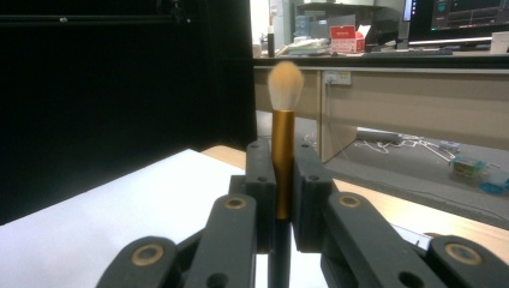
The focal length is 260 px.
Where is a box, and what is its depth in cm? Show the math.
Position in the image: (347, 39)
Edge pixels: (331, 39), (364, 39)
Size in pixels = 364 - 331 = 33 px
Real size ≈ 20.8 cm
Distance from the camera = focal length × real size / size in pixels = 260 × 20.8 / 33 = 163.9 cm
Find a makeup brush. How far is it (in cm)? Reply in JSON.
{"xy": [285, 76], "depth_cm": 9.4}
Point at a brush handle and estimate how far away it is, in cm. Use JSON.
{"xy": [281, 150], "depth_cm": 9.2}
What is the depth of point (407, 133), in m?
1.402
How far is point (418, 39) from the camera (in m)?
1.508
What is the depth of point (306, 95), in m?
1.698
